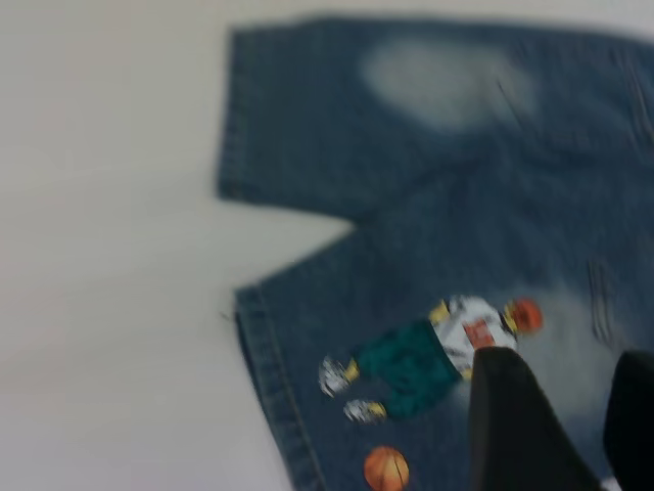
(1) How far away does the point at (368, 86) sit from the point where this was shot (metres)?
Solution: ~0.56m
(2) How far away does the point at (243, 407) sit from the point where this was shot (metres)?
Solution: ~0.42m
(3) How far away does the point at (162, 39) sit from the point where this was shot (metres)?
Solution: ~0.57m
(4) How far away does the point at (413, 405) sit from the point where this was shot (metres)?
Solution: ~0.42m
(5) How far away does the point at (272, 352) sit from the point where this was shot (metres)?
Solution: ~0.43m
